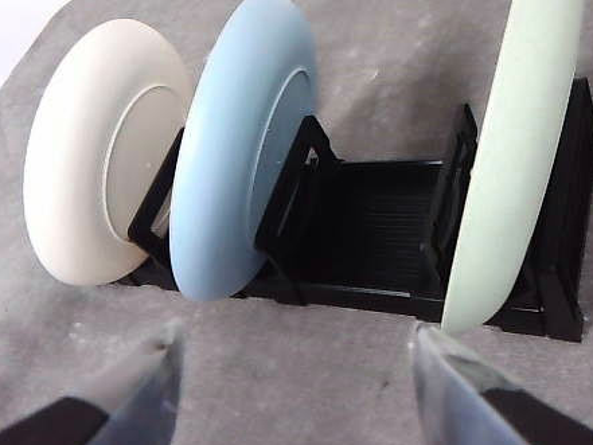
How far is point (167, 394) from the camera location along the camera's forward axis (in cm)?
11.5

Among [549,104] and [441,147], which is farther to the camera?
[441,147]

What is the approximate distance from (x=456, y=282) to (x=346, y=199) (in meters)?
0.222

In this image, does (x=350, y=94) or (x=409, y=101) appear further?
(x=350, y=94)

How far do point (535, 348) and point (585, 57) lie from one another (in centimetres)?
22.2

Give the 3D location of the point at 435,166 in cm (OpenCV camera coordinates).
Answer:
(9.6, -3.9, 41.8)

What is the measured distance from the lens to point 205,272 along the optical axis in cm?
34.1

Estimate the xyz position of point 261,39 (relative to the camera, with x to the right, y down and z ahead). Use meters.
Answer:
(-0.018, -0.096, 0.318)

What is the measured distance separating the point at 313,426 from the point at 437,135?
232 mm

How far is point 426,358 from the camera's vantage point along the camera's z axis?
117 mm

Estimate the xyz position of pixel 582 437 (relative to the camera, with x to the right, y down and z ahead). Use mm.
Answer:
(40, 30, 86)

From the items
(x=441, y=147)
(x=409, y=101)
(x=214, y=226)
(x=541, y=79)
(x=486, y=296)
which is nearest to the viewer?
(x=541, y=79)

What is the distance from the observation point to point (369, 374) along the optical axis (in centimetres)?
37.6

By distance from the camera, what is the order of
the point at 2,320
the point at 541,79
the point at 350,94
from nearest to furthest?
the point at 541,79
the point at 350,94
the point at 2,320

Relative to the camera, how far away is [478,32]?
498 mm

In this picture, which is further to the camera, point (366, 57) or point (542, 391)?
point (366, 57)

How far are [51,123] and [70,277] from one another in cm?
11.3

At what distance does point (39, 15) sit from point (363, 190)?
796 millimetres

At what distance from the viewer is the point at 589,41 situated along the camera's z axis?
17.19 inches

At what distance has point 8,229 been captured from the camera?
0.686 meters

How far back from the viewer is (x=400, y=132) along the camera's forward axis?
0.480 metres

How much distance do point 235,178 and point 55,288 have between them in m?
0.345

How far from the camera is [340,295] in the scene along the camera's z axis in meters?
0.401
